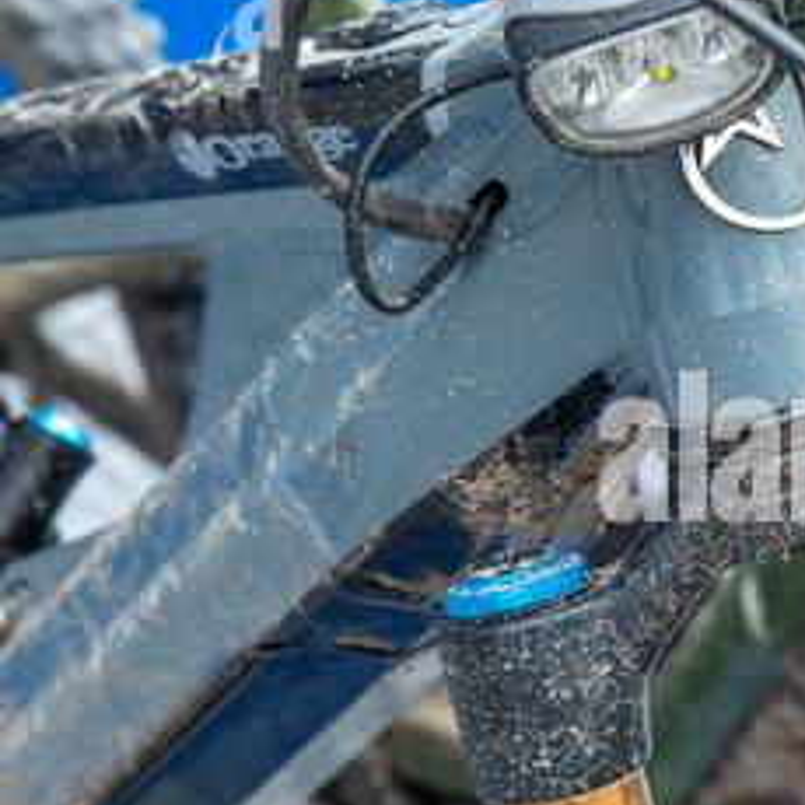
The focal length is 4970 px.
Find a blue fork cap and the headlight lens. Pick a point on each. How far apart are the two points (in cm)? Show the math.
Blue fork cap: at (519, 589), depth ≈ 115.2 cm
Headlight lens: at (649, 85), depth ≈ 109.9 cm
Gap across the image ≈ 11.7 cm
Depth gap = 115.2 - 109.9 = 5.3 cm
Distance = √(gap across the image² + depth gap²) = √(11.7² + 5.3²) = 12.8 cm
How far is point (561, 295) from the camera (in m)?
1.19
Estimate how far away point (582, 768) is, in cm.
115.5
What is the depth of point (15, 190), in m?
1.37
